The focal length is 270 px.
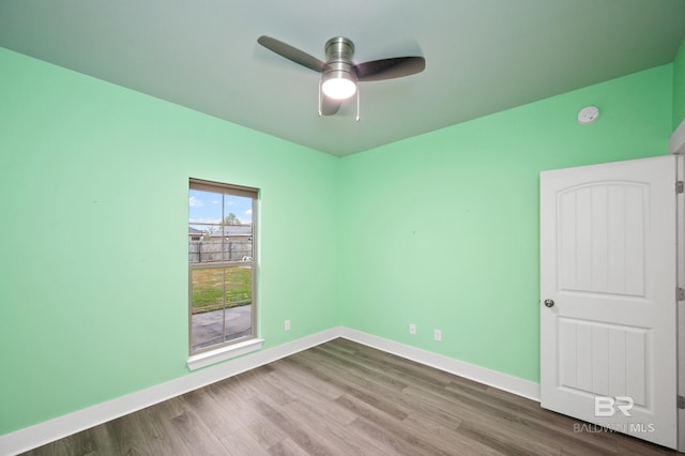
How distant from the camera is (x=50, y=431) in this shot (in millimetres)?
1922

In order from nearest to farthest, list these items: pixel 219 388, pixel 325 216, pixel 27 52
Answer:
pixel 27 52 → pixel 219 388 → pixel 325 216

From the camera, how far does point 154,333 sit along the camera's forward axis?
2.40 m

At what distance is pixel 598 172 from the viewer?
6.93ft

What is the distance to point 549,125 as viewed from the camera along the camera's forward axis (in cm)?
242

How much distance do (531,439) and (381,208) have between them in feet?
8.59

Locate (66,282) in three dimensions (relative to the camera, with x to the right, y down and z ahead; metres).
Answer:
(-2.07, 0.41, 2.02)

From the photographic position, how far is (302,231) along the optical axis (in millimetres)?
3660

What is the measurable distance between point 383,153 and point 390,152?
10cm

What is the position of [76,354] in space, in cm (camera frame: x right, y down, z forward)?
(-202, 96, 204)

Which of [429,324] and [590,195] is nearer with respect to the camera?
[590,195]

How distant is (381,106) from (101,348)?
3.15 m

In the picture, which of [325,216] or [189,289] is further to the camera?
[325,216]

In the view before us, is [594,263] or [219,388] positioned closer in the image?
[594,263]

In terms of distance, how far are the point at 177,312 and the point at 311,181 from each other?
2231 millimetres

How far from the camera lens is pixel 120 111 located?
2.25 meters

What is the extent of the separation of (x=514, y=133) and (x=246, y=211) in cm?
296

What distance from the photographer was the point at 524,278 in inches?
99.7

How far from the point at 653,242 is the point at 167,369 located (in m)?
4.04

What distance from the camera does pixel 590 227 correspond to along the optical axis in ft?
7.06

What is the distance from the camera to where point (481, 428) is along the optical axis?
206cm

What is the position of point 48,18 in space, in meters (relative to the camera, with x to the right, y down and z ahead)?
(-1.69, -1.20, 1.54)

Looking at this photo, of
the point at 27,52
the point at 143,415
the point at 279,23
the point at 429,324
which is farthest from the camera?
the point at 429,324
